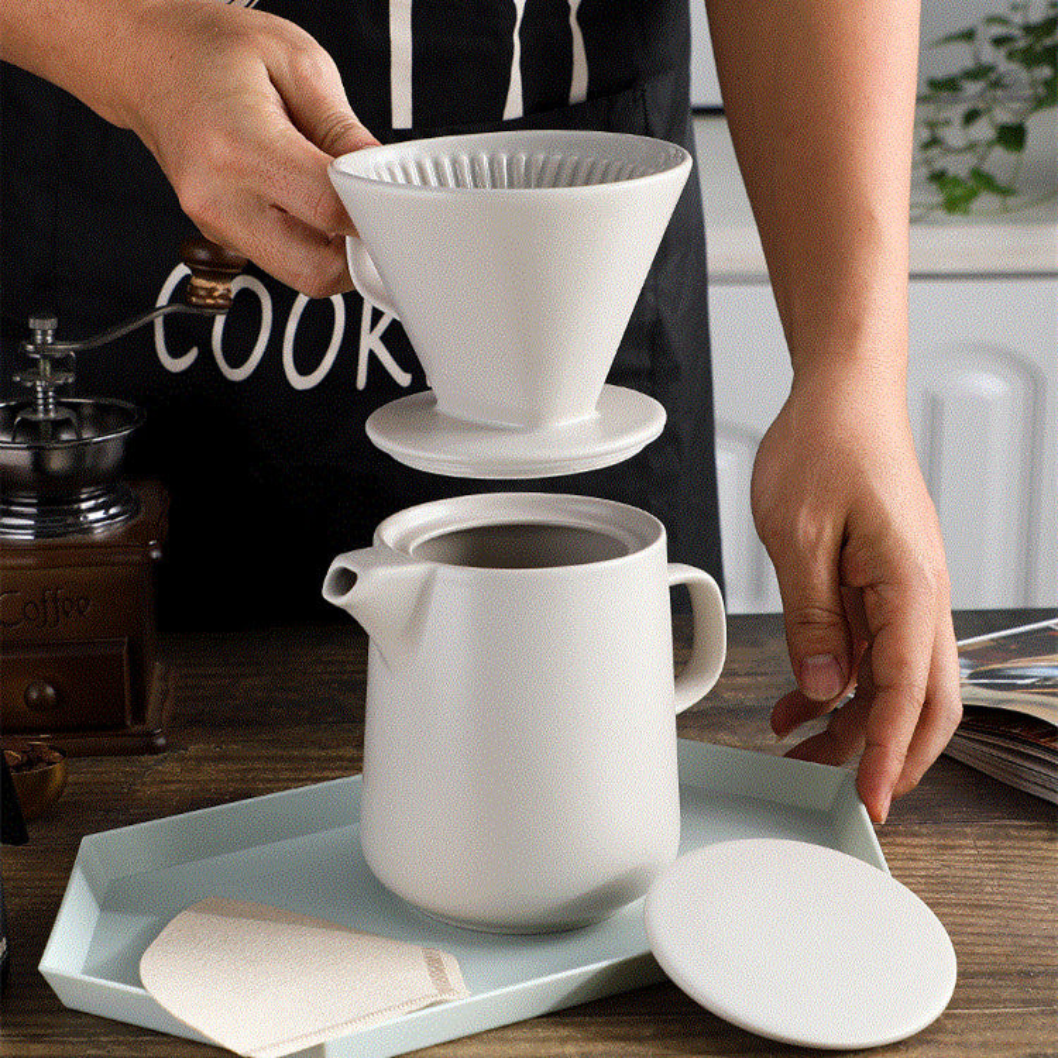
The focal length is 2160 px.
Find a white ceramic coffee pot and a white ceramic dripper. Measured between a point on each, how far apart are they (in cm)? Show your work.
White ceramic coffee pot: at (522, 704), depth: about 72.9 cm
White ceramic dripper: at (511, 258), depth: about 68.0 cm
Difference in the image plane: about 14.4 cm
Depth difference = 72.9 - 68.0 = 4.9 cm
Total distance = sqrt(difference in the image plane^2 + depth difference^2) = sqrt(14.4^2 + 4.9^2) = 15.2 cm
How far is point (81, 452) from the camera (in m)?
0.91
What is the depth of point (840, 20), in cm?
97.1
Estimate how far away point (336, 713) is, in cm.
95.5
